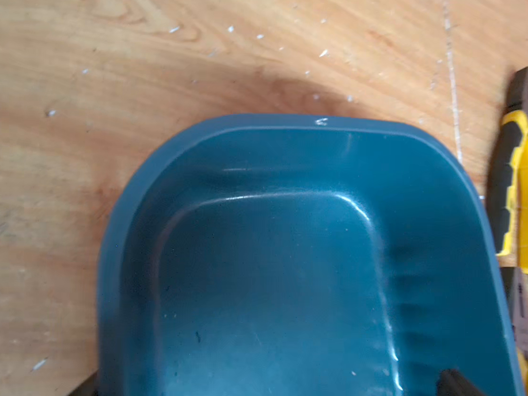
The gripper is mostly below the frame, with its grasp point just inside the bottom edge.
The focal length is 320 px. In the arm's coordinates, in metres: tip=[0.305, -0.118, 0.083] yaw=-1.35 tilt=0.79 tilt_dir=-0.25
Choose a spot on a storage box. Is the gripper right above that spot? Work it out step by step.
Storage box: pixel (280, 273)
Where the gripper would land: (215, 346)
Error right in the picture: about 0.034 m
Error up in the picture: about 0.032 m
Picture right, in the arm's axes = (cos(yaw), sin(yaw)) = (cos(-1.35), sin(-1.35)) = (0.219, -0.976)
Picture up, in the arm's axes = (-sin(yaw), cos(yaw)) = (0.976, 0.219)
Move = error right * picture right + error up * picture up = 0.034 * (0.219, -0.976) + 0.032 * (0.976, 0.219) = (0.039, -0.026) m
Goal = tip + move = (0.305, -0.118) + (0.039, -0.026) = (0.344, -0.144) m
Length of the move = sqrt(0.039^2 + (-0.026)^2) = 0.047 m
Lined up (within 0.02 m)? 0.047 >= 0.02, so no
